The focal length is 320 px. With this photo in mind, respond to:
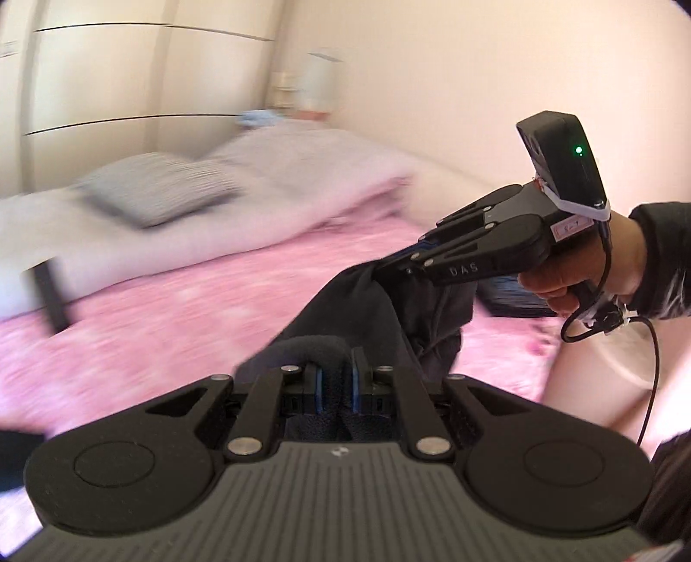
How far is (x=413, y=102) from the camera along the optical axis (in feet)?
4.214

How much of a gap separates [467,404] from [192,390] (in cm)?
7.8

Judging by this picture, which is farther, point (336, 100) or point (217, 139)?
point (217, 139)

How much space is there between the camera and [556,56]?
81.8 cm

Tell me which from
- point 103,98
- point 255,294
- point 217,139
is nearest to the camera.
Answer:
point 255,294

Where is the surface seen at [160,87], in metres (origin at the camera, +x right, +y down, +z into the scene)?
(-1.042, -1.122, 1.392)

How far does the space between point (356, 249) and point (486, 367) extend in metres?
0.547

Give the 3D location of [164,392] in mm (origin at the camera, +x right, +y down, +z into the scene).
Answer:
(-283, 176, 440)

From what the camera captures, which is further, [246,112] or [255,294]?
[246,112]

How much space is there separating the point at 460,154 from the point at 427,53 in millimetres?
509

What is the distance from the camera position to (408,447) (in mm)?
62

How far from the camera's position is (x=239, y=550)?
0.113 feet

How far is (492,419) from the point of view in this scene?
0.223 feet

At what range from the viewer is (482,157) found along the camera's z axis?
3.877 feet

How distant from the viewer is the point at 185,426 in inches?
2.52

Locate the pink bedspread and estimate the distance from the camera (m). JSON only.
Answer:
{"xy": [173, 320], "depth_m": 0.581}

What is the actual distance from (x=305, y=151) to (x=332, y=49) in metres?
0.845

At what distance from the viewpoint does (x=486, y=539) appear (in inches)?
1.38

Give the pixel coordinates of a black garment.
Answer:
(367,298)
